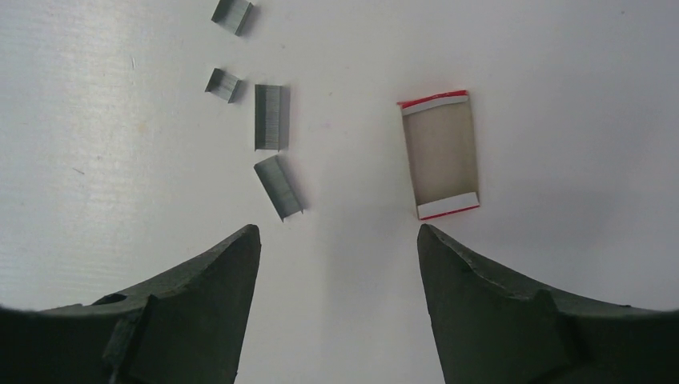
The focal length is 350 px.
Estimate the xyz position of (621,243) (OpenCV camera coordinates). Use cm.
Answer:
(19.2, 3.5, 23.4)

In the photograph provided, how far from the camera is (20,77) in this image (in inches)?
6.47

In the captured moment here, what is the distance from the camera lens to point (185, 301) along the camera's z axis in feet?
0.253

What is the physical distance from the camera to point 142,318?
6.0 centimetres

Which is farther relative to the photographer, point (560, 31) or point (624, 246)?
point (624, 246)

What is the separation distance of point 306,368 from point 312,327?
0.034 metres

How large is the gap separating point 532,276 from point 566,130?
9.9 cm

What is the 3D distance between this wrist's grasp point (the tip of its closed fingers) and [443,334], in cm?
5.8

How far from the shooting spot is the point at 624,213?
0.743ft

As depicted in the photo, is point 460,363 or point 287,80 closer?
point 460,363

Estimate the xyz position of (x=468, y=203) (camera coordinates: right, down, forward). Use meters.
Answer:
(0.074, 0.007, 0.203)

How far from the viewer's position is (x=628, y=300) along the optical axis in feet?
0.820

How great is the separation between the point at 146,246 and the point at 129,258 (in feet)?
0.043

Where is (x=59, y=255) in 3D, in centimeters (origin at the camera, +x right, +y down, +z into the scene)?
(-16.0, 3.6, 19.2)

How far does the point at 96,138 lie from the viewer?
0.176 m

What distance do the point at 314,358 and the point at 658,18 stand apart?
11.38 inches

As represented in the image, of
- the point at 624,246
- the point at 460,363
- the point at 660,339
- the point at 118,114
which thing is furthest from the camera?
the point at 624,246

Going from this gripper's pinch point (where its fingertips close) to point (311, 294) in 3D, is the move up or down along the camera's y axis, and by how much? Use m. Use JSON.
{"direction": "down", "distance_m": 0.047}

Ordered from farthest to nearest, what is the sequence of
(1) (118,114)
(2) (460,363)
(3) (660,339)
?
1. (1) (118,114)
2. (2) (460,363)
3. (3) (660,339)

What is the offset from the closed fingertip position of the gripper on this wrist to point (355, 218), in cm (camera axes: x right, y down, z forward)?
(1.0, -0.1, 5.6)

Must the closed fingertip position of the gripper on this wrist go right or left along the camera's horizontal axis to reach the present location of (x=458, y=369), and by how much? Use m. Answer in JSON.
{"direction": "right", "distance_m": 0.036}

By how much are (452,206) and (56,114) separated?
21.6 centimetres

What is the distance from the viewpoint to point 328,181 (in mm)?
197

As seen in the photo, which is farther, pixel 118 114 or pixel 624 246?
pixel 624 246

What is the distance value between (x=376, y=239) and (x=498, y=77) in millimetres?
116

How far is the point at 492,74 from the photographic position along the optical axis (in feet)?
0.619

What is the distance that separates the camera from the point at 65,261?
194 mm
